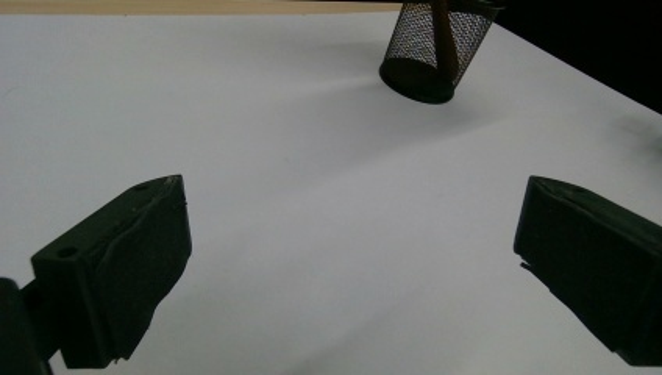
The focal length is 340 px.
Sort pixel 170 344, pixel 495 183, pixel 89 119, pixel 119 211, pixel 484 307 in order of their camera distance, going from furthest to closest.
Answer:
pixel 495 183, pixel 89 119, pixel 484 307, pixel 170 344, pixel 119 211

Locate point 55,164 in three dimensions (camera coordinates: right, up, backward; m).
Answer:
(-0.150, 0.012, -0.183)

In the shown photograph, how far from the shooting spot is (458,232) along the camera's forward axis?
0.733 ft

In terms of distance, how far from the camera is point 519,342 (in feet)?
0.581

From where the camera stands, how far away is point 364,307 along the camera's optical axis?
17.0 centimetres

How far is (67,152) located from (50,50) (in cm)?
11.9

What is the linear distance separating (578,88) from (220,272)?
1.820ft

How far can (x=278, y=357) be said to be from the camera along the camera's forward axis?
14.4cm

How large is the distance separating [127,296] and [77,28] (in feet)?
1.033

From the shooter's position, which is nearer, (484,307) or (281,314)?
(281,314)

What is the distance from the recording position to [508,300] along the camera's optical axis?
195 millimetres

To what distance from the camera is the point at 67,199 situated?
0.561 feet

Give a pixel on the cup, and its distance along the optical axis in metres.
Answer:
(433, 49), 0.304 metres

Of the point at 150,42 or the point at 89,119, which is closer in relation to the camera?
the point at 89,119

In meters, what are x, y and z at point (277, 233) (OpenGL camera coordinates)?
(-0.030, -0.025, -0.188)

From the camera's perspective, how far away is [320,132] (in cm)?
26.3

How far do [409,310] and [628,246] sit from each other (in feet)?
0.406

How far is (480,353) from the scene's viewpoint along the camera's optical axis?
0.167 m
